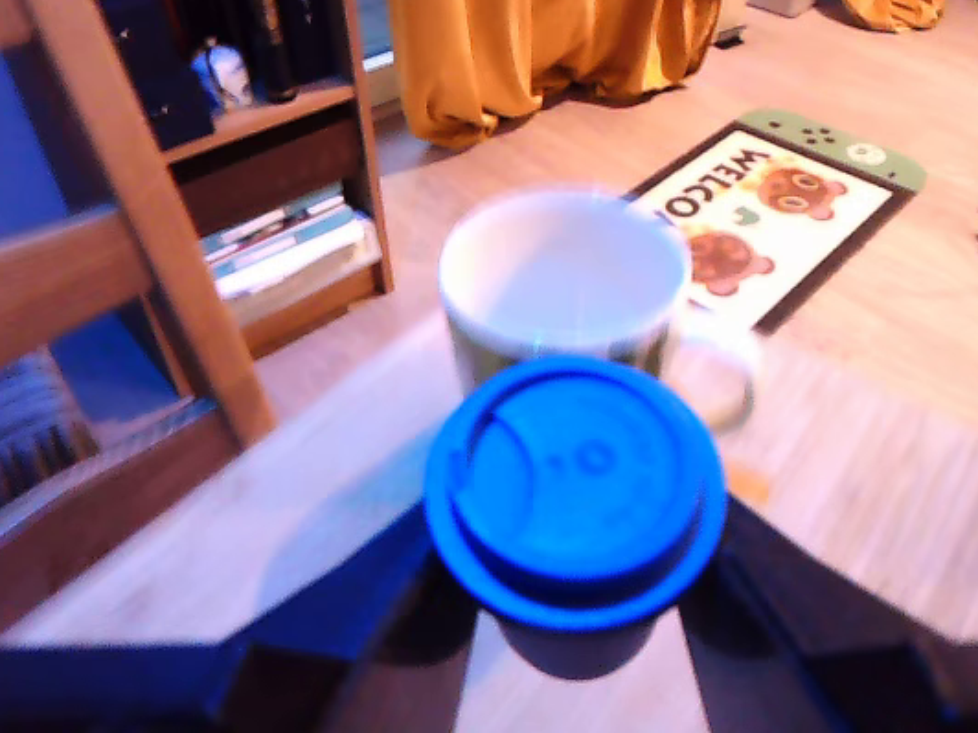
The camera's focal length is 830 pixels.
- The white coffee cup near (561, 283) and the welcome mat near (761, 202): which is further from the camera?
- the welcome mat
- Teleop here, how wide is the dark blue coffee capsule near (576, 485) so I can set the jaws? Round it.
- 4cm
